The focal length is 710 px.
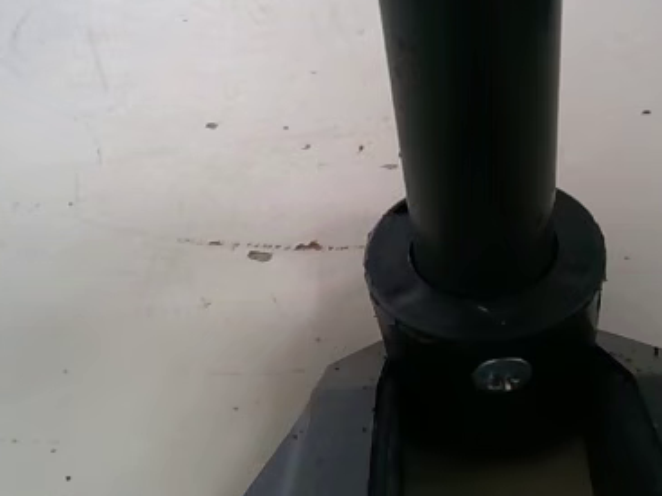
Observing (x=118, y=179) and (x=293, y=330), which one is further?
(x=118, y=179)

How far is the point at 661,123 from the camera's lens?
0.455 ft

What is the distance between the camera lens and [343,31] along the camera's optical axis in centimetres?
17.5

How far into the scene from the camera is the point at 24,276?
0.436ft

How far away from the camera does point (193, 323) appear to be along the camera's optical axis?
119mm

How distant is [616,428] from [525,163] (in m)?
0.032

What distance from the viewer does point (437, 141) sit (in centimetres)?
6.7

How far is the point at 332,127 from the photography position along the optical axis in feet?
0.492

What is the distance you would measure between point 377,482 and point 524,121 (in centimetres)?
3.7

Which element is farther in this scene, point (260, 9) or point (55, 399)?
point (260, 9)

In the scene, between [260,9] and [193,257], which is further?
[260,9]

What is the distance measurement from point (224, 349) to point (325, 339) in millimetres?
16

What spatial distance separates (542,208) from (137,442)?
0.224ft

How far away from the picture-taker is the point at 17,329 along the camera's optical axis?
4.91 inches

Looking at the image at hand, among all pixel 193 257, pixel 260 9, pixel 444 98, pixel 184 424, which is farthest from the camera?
pixel 260 9

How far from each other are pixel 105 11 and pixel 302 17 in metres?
0.053

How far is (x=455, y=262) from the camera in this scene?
0.245ft

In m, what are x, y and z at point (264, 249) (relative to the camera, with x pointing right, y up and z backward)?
(-0.011, -0.001, -0.128)

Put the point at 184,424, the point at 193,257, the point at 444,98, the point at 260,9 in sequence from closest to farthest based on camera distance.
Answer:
the point at 444,98
the point at 184,424
the point at 193,257
the point at 260,9

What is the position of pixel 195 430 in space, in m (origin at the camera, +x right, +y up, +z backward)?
(-0.020, -0.027, -0.106)

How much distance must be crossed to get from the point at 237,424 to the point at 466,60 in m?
0.066

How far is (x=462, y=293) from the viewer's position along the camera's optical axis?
0.077 m

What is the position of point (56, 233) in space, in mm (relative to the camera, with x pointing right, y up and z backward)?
(-50, 2, -139)
